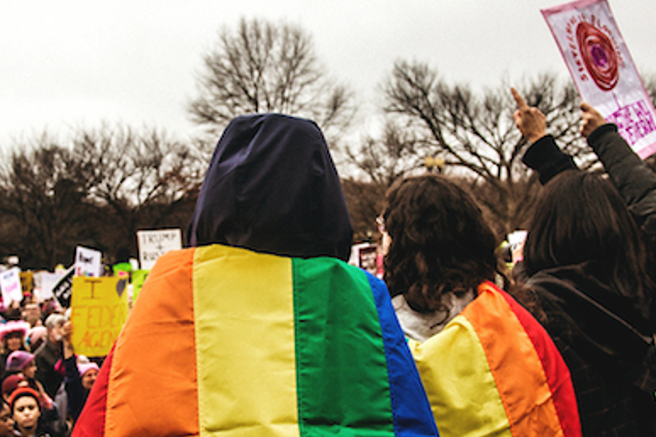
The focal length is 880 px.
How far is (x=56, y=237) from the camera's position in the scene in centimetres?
3843

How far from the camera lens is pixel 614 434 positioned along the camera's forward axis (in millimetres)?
2543

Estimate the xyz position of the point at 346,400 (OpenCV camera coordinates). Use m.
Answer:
(0.03, 0.35, 1.70)

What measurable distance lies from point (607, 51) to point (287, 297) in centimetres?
320

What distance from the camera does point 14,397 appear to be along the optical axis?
5.20 meters

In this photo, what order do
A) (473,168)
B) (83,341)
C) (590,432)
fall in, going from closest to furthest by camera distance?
1. (590,432)
2. (83,341)
3. (473,168)

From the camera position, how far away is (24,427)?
512 cm

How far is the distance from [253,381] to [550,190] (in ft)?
4.91

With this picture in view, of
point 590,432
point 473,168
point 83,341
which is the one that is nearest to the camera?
point 590,432

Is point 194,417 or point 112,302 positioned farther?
point 112,302

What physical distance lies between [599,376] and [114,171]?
38393 millimetres

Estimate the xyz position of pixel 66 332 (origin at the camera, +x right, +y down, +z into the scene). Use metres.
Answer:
(-2.19, 0.96, 7.22)

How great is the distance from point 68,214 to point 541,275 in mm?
38057

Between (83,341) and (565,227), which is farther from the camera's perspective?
(83,341)

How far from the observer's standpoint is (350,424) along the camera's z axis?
169 centimetres

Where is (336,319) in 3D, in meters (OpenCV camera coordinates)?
(0.02, 0.20, 1.76)

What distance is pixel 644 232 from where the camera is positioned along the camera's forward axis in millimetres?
3336

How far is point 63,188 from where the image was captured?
38628mm

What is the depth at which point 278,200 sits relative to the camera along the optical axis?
72.3 inches

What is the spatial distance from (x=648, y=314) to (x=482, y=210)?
2.16 feet

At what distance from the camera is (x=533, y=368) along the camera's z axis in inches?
81.8

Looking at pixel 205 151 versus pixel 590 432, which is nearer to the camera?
pixel 590 432

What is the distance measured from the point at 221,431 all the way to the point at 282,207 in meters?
0.48
